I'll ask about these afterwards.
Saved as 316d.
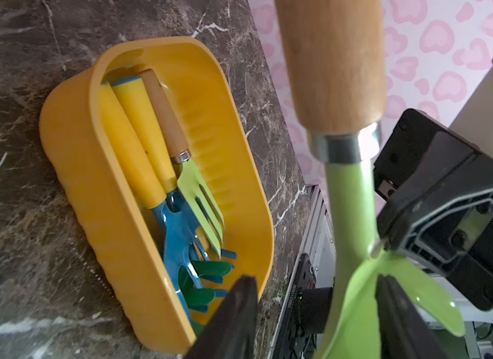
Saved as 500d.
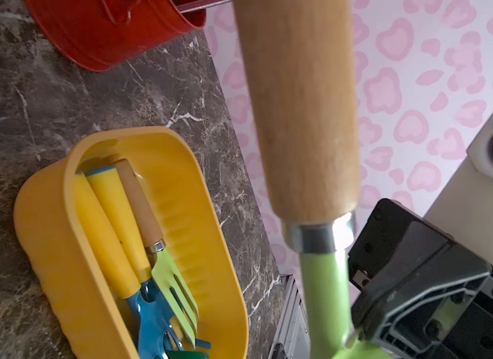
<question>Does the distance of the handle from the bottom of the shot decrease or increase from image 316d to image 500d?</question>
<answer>decrease</answer>
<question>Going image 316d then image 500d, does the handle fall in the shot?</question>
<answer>yes</answer>
